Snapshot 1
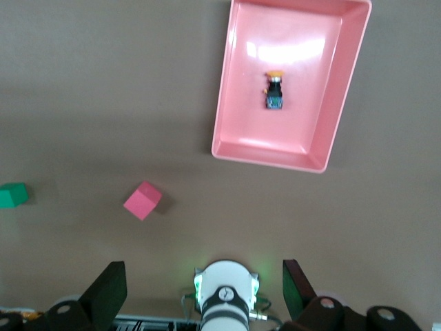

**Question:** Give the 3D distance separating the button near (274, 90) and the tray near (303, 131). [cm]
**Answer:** Close to 13.0cm.

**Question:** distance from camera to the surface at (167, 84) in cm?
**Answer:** That's 61.5cm.

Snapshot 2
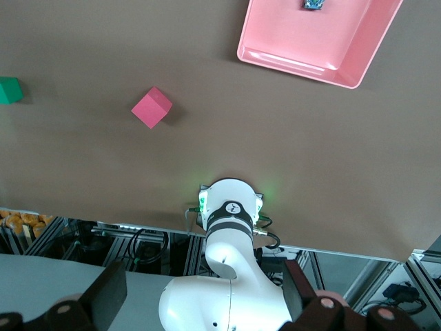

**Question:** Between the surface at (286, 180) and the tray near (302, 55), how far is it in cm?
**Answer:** It comes to 33.7cm.

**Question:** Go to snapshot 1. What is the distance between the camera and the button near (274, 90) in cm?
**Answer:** The depth is 58.0cm.

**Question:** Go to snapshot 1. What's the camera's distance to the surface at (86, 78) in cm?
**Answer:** It's roughly 62.0cm from the lens.

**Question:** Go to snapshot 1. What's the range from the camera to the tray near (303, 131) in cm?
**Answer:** 63.7cm from the camera.

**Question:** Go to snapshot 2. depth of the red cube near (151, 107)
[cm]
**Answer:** Close to 59.4cm.

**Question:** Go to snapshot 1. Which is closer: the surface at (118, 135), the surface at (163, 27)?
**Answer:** The surface at (163, 27) is nearer the lens.

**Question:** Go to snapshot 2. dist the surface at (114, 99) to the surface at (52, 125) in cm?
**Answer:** Best guess: 20.1cm.

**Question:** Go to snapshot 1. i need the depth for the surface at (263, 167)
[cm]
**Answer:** That's 67.4cm.

